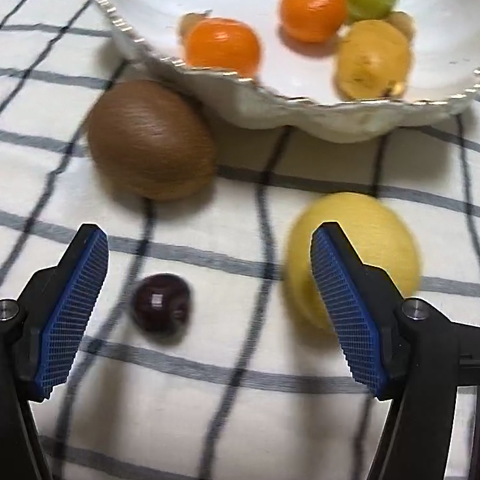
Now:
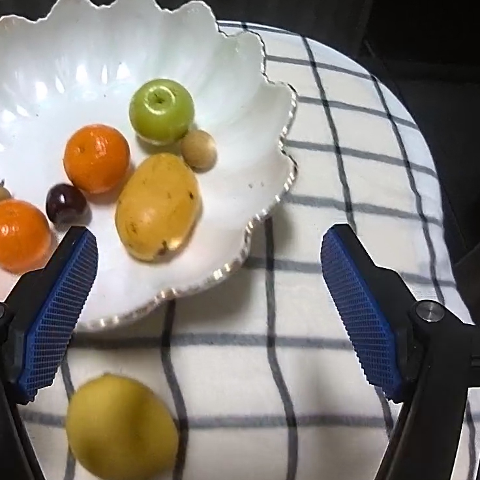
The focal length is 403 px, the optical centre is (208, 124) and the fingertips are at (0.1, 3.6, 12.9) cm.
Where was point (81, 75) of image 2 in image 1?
out of view
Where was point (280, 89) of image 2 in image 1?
out of view
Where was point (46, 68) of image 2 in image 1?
out of view
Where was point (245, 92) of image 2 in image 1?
out of view
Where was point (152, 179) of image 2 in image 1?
[376, 29]
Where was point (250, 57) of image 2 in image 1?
out of view
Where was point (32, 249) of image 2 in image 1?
[253, 65]
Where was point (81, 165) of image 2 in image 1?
[301, 8]
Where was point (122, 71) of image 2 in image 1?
out of view
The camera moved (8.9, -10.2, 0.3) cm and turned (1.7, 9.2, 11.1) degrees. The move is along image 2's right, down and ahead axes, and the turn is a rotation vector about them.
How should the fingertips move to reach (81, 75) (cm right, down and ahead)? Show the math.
In image 1: out of view, so can't triangulate
Depth by eye ≈ 34.6 cm
Right of the camera ≈ -11.3 cm
Down from the camera ≈ -4.3 cm
From the fingertips = (right, down, depth) − fingertips = (-11.3, -4.3, 34.6) − (0.1, 3.6, 12.9) = (-11.4, -7.9, 21.7) cm
Between the fingers? no
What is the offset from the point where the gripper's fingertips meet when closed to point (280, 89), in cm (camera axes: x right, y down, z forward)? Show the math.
In image 1: out of view, so can't triangulate
Depth by eye ≈ 26.5 cm
Right of the camera = (x − centre x) × depth ÷ focal length = (280 − 208) × 26.5 ÷ 403 = 4.7 cm
Down from the camera = (y − centre y) × depth ÷ focal length = (89 − 124) × 26.5 ÷ 403 = -2.3 cm
From the fingertips = (right, down, depth) − fingertips = (4.7, -2.3, 26.5) − (0.1, 3.6, 12.9) = (4.6, -5.9, 13.6) cm
Between the fingers? no
